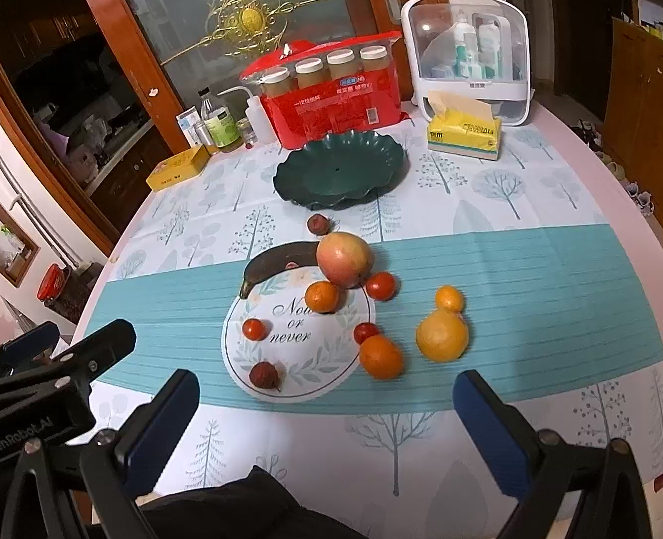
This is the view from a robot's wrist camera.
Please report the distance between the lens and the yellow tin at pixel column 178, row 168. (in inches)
~28.0 inches
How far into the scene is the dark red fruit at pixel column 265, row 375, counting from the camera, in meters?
~0.308 meters
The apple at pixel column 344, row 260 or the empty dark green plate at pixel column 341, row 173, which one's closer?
The apple
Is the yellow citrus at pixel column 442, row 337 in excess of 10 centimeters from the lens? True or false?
True
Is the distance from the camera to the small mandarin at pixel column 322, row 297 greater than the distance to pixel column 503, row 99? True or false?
False
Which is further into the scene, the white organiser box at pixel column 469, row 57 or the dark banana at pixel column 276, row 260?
The white organiser box
